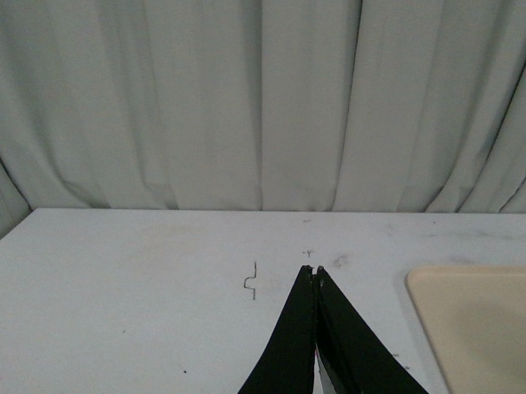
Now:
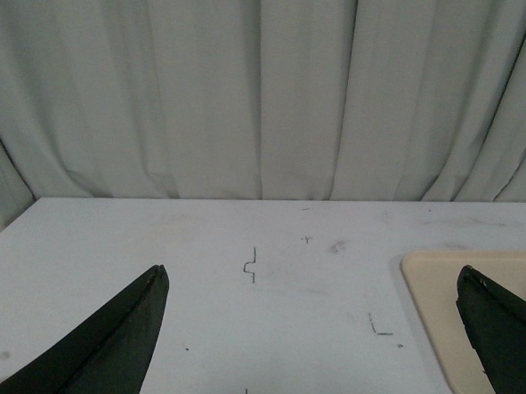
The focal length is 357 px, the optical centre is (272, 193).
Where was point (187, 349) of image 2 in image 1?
[185, 372]
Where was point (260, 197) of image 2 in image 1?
[260, 208]
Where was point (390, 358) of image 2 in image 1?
hidden
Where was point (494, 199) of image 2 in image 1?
[500, 211]
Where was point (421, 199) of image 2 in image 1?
[425, 210]
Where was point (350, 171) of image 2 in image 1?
[352, 182]
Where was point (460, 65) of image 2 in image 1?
[466, 75]
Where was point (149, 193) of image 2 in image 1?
[148, 204]
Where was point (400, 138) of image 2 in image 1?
[404, 149]
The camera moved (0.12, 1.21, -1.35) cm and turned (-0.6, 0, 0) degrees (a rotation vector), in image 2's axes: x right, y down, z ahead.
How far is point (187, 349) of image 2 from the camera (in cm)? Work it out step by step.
Match in image 1: (185, 372)
Lens distortion: small
Without the rotation = (185, 372) rotated by (0.6, 0, 0) degrees = (185, 367)
Shift in y = 367 − 349 = 18 px
Pixels from centre = 367 − 193 = 174 px
Depth = (focal length × move down − pixels from centre × move ahead) ÷ shift = (357 × 1.21 − 174 × (-1.35)) ÷ 18 = (431.97 − (-234.9)) ÷ 18 = 666.87 ÷ 18 = 37.0 cm
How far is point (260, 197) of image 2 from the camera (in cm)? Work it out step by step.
Match in image 1: (260, 208)
Lens distortion: small
Without the rotation = (260, 208) rotated by (0.6, 0, 0) degrees = (260, 204)
Shift in y = 204 − 197 = 7 px, too small to triangulate
Depth by eye ≈ 62.2 cm
